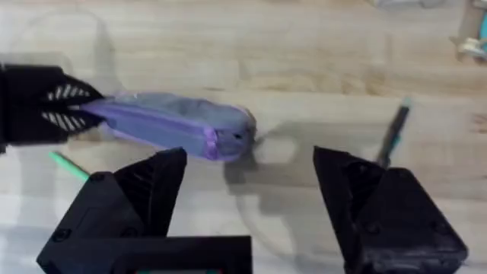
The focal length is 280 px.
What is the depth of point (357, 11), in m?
0.401
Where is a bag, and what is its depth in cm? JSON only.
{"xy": [164, 120], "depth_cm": 32.3}
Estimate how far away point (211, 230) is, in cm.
40.0
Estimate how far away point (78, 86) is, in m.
0.332
